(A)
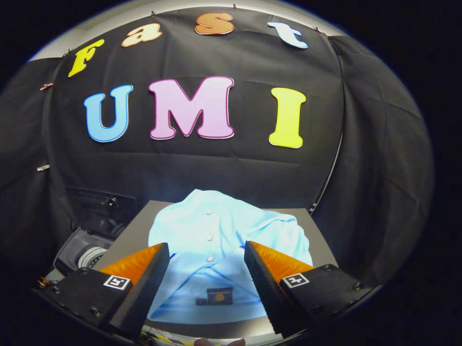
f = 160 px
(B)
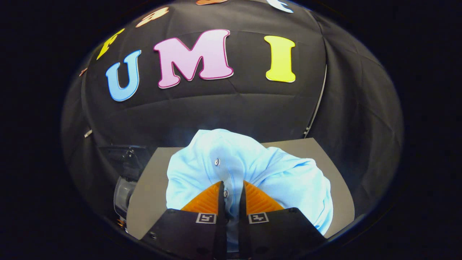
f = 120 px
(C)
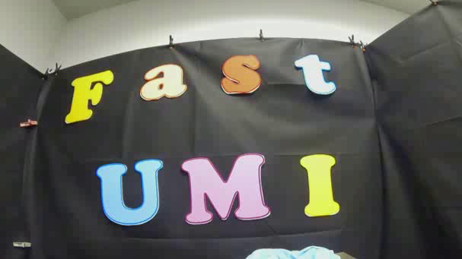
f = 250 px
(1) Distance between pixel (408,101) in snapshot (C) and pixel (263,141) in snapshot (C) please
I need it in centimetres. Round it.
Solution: I get 69 centimeters.
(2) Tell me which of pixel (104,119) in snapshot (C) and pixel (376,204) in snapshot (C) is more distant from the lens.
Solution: Farther: pixel (104,119) in snapshot (C)
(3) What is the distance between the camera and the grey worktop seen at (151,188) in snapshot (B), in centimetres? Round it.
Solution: 14 centimeters, roughly.
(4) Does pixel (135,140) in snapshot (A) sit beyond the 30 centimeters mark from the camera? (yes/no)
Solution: Yes.
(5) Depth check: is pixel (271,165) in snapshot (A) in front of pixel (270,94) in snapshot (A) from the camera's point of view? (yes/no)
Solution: No.
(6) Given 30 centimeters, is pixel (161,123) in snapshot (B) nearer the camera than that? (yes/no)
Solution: No.
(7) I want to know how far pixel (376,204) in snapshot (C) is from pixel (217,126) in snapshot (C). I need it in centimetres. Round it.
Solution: roughly 84 centimeters
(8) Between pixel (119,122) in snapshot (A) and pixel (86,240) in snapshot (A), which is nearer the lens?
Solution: Closer: pixel (86,240) in snapshot (A)
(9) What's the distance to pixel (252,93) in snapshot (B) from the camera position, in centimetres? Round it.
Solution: Approximately 52 centimeters.
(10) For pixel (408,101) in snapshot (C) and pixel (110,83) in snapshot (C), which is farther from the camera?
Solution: Pixel (110,83) in snapshot (C) is more distant.
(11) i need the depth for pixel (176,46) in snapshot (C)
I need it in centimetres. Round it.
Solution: Around 136 centimeters.
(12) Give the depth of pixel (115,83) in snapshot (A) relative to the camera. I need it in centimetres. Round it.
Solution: 48 centimeters or so.
